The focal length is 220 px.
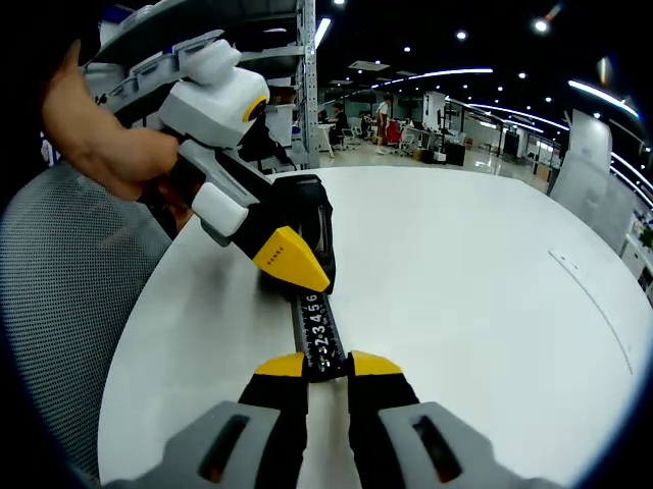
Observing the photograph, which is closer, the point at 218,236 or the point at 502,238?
the point at 218,236

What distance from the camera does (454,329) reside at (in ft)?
0.458

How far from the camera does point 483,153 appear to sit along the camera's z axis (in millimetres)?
4166

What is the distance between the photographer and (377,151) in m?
4.353

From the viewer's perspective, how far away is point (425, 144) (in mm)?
4007

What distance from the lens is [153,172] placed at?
0.101 m

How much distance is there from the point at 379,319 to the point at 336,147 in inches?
191.70

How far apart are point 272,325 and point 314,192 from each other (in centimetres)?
10.3

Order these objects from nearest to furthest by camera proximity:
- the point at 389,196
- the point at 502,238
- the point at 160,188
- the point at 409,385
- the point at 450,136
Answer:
the point at 409,385 → the point at 160,188 → the point at 502,238 → the point at 389,196 → the point at 450,136

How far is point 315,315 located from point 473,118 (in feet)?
21.677

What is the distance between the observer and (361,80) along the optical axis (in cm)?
463.6

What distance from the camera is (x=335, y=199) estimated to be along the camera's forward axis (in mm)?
345

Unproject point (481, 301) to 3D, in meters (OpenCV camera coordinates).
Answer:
(0.138, 0.045, 0.159)

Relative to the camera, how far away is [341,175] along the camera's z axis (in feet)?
1.505

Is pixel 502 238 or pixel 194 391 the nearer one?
pixel 194 391

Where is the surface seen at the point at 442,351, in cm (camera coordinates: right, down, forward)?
(7.9, 7.1, 12.6)

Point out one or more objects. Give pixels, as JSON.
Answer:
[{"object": "grey mesh chair", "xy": [61, 305]}]

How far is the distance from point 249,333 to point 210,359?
0.120 ft
